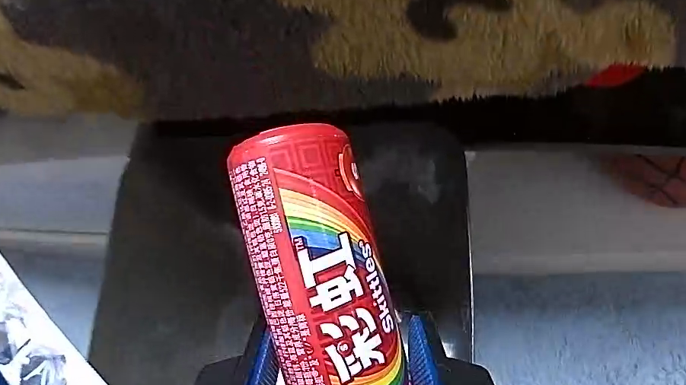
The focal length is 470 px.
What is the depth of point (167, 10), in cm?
13.2
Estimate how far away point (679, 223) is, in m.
0.344
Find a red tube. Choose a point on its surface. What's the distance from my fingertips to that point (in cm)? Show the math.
Where the fingertips would meet: at (342, 340), depth: about 12.9 cm
Red tube: at (304, 217), depth: about 10.0 cm
Ahead = object depth - fingertip depth = 10.0 - 12.9 = -2.9 cm
Right of the fingertips: about -0.8 cm
Down from the fingertips: about -3.5 cm
Total distance = sqrt(ahead^2 + right^2 + down^2) = sqrt((-2.9)^2 + (-0.8)^2 + (-3.5)^2) = 4.6 cm
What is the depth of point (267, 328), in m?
0.110
